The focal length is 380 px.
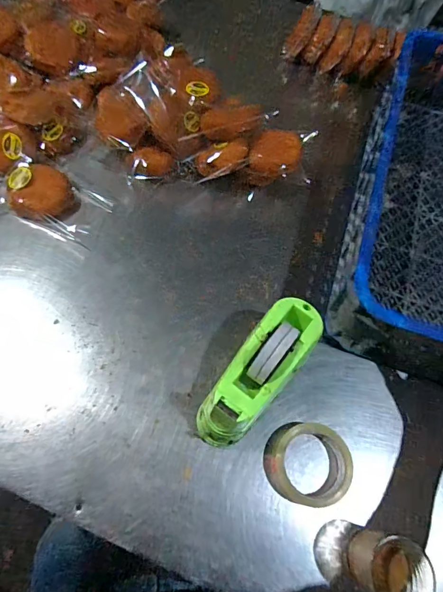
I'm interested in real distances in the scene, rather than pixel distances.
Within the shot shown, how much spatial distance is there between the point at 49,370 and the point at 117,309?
0.127 m

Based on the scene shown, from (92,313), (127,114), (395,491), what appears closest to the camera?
(395,491)

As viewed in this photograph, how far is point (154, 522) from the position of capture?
0.464m

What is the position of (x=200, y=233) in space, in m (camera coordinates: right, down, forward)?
(-0.037, -0.108, 0.660)

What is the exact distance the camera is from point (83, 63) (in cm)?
73.5

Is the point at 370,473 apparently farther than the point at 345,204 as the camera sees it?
No

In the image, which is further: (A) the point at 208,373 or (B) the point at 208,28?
(B) the point at 208,28

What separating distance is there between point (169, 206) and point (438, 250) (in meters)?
0.471

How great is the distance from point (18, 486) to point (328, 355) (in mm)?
450

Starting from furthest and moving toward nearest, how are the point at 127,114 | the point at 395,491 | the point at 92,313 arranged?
1. the point at 127,114
2. the point at 92,313
3. the point at 395,491

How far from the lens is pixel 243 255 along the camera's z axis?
2.085 feet

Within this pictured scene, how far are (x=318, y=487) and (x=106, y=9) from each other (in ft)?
3.322

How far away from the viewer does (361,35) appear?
0.792m

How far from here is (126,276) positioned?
0.608 metres

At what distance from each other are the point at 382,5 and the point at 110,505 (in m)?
1.291

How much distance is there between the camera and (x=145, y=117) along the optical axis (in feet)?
2.105

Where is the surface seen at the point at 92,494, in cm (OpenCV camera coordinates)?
(-16.3, 25.0, 47.8)

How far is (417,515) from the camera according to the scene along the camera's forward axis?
48.7 centimetres

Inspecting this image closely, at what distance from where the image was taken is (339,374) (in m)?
0.555

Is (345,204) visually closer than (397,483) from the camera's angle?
No

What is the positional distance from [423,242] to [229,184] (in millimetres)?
356

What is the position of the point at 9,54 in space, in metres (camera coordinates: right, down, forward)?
(-0.384, -0.435, 0.683)

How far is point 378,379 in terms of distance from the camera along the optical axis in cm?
55.6
